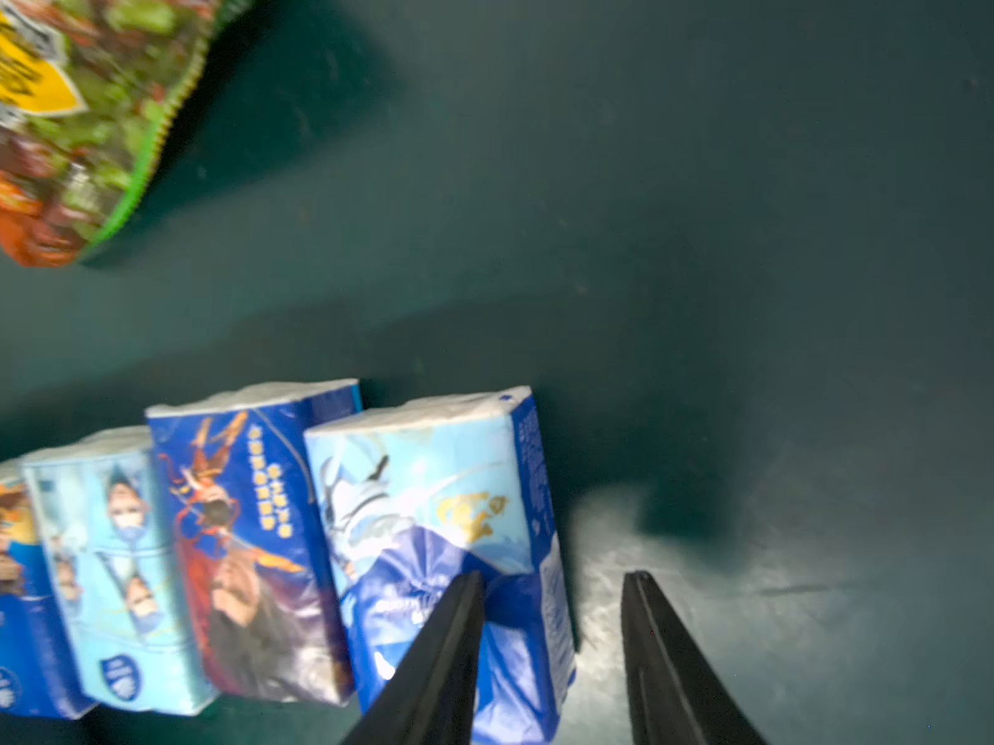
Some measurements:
Input: Split the photo with one vertical cut so the outermost pack at (x=63, y=81) and the blue-white tissue pack at (x=435, y=505) land in different parts: is the blue-white tissue pack at (x=435, y=505) in the right or left part?
Output: right
Input: If a printer prints this photo starting from its bottom edge, which of the blue-white tissue pack at (x=435, y=505) or the outermost pack at (x=63, y=81) gets printed first?
Output: the blue-white tissue pack
Input: If the outermost pack at (x=63, y=81) were exchanged with the blue-white tissue pack at (x=435, y=505), would the outermost pack at (x=63, y=81) have to travel leftward in the camera's view?
Output: no
